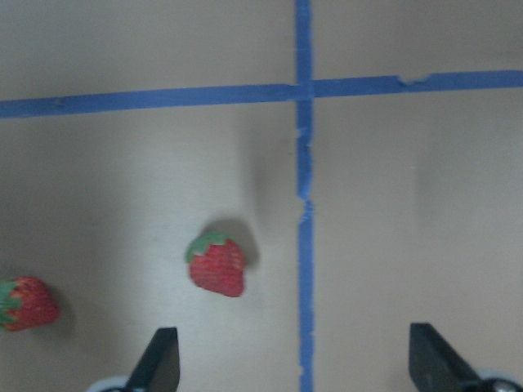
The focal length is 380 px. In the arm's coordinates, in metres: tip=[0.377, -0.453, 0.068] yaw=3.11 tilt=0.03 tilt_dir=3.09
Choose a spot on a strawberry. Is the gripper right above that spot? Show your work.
Strawberry: pixel (215, 257)
Where the gripper would land: (280, 280)
Gap right in the image ~ -0.036 m
Gap up in the image ~ 0.023 m
Image right, in the arm's axes = (cos(yaw), sin(yaw)) = (cos(3.11), sin(3.11)) = (-1.000, 0.032)
Image up, in the arm's axes = (-sin(yaw), cos(yaw)) = (-0.032, -1.000)
Move = gap right * image right + gap up * image up = -0.036 * (-1.000, 0.032) + 0.023 * (-0.032, -1.000) = (0.035, -0.024) m
Goal = tip + move = (0.377, -0.453) + (0.035, -0.024) = (0.412, -0.477) m
Distance to move = sqrt(0.035**2 + (-0.024)**2) = 0.042 m
Lined up (within 0.02 m)? 0.042 >= 0.02, so no
